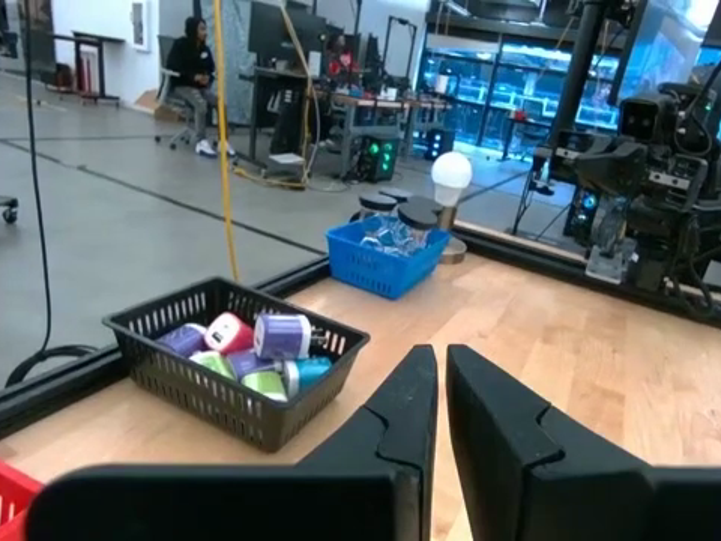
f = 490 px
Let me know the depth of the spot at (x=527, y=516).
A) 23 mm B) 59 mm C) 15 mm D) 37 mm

B)

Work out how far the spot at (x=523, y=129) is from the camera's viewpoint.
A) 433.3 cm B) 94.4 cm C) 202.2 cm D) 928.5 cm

A)

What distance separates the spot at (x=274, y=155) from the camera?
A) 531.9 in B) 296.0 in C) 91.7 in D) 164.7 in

D)

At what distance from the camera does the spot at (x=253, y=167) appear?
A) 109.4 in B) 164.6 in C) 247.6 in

B)

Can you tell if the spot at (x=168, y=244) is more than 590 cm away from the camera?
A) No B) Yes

A)

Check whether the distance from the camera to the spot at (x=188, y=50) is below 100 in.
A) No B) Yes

A)

